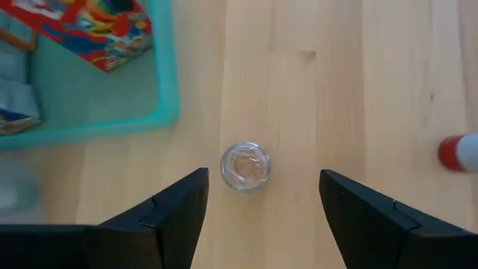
### Left or right of the gripper: the red carton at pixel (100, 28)?
left

